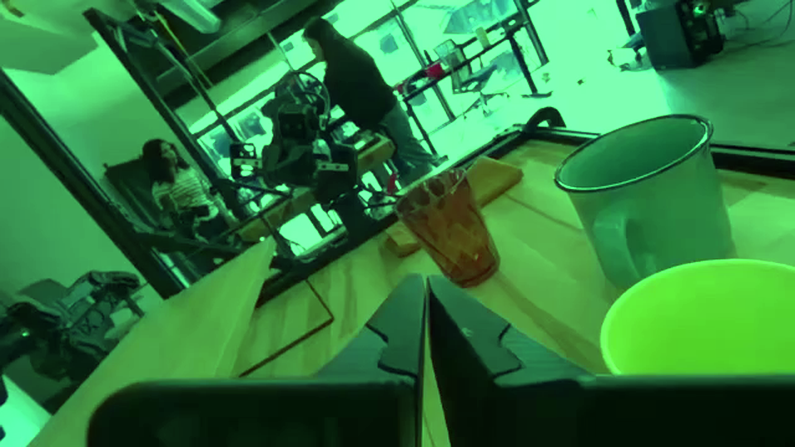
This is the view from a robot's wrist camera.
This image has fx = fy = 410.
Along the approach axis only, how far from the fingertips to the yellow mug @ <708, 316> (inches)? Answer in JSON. {"value_in": 2.8}
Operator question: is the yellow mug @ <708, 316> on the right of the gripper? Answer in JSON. {"value": true}
